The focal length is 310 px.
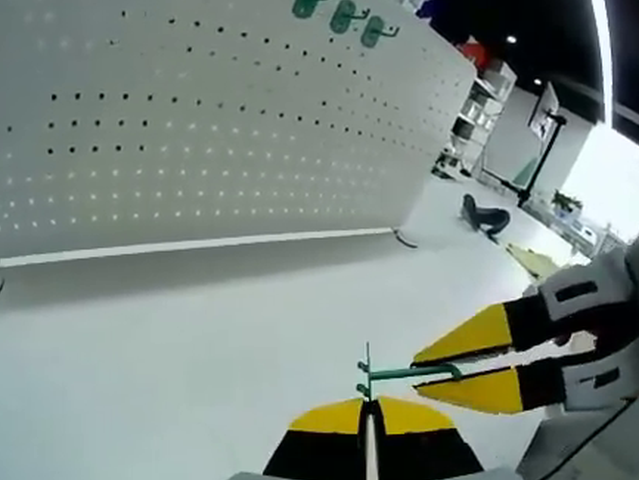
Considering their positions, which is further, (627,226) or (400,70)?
(627,226)

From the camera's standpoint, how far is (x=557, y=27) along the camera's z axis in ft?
7.606

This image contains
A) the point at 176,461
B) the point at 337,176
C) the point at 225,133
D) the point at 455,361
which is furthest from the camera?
the point at 337,176

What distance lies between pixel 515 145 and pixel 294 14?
5.577m

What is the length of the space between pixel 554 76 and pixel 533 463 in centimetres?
572.0

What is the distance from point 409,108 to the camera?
0.443 m

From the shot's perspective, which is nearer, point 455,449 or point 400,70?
point 455,449

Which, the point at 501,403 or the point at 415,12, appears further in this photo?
the point at 415,12

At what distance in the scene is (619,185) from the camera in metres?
3.313

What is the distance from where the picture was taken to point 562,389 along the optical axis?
0.093 m

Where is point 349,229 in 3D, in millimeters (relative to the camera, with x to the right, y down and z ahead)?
(51, -18, 541)

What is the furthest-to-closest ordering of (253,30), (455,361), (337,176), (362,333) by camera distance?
(337,176)
(362,333)
(253,30)
(455,361)

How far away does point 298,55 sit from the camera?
1.000 feet

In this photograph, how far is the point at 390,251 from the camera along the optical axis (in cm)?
54.5

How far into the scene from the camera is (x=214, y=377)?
0.776 ft

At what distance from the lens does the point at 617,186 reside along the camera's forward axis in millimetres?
3337

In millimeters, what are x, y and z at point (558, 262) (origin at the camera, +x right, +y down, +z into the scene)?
(910, 78, 940)

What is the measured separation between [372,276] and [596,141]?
19.264ft

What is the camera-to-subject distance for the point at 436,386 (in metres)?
0.117

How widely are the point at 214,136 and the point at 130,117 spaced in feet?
0.322

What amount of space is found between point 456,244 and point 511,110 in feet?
17.910

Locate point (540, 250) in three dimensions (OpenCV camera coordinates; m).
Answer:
(0.840, 0.033, 0.977)

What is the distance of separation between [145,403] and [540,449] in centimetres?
39.5
